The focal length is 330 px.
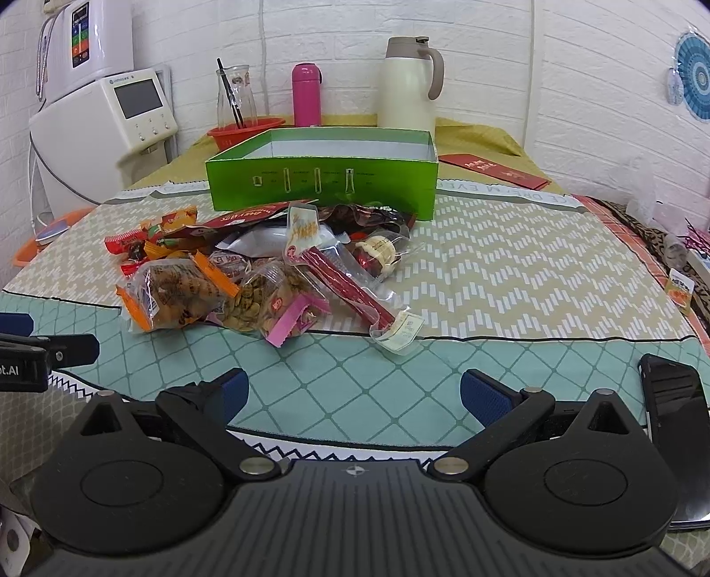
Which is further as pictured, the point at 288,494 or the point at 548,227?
the point at 548,227

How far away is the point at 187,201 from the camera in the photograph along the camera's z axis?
0.434 metres

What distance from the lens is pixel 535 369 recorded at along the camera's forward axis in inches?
7.45

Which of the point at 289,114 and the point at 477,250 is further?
the point at 289,114

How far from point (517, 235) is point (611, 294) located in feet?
0.416

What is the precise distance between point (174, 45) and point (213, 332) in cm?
89.4

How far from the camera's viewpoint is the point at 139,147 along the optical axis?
615mm

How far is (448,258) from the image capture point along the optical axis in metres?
0.295

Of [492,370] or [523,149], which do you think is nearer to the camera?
[492,370]

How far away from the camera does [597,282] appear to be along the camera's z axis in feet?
0.865

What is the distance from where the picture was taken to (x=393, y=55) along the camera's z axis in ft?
1.850

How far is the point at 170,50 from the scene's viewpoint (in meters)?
0.626

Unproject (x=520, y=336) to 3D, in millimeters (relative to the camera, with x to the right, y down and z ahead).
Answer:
(116, 34, 213)

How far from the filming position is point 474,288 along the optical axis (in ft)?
0.841

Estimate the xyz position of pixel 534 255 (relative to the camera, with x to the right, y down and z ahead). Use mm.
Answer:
(181, -34, 302)

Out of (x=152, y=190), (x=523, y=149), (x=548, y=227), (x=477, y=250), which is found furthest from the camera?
(x=523, y=149)

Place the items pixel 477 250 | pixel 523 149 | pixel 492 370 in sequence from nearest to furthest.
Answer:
pixel 492 370, pixel 477 250, pixel 523 149

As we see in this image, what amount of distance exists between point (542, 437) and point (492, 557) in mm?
56

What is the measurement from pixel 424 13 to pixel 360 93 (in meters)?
0.266

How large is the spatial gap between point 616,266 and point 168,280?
0.418 meters

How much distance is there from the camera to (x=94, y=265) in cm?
30.1

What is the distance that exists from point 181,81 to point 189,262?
0.810 m

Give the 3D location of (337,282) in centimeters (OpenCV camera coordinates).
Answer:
(-1.2, -0.4, 21.9)
